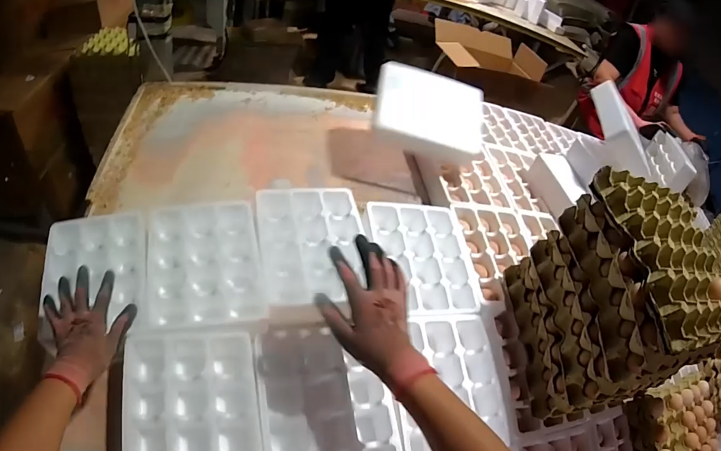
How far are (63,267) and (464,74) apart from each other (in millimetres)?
1964

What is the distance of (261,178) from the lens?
843 mm

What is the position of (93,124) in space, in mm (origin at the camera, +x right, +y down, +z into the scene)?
(-997, -412, 1207)

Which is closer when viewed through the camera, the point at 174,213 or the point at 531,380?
the point at 531,380

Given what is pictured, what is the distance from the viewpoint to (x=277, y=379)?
0.507 meters

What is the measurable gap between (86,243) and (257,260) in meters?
0.309

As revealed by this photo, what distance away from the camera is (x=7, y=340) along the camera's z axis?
1.005 meters

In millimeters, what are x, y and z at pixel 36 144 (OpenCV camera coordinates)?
(-1084, -307, 977)

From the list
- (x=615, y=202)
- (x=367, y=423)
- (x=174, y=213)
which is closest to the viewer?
(x=615, y=202)

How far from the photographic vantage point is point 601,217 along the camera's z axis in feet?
1.637

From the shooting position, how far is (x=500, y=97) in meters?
2.147

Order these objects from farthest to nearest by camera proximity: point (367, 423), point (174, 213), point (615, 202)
point (174, 213) > point (367, 423) > point (615, 202)

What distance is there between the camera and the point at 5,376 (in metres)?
0.869

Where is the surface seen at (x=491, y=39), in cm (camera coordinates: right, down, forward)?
(89.0, -119.9, 224.2)

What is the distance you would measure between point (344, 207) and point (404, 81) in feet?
1.060

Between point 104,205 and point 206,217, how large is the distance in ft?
0.866

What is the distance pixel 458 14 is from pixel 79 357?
474.8cm

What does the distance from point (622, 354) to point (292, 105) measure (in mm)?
975

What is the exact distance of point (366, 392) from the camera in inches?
22.88

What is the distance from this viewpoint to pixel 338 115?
106.4 centimetres

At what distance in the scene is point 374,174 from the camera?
943 mm

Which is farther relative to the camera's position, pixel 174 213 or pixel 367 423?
pixel 174 213
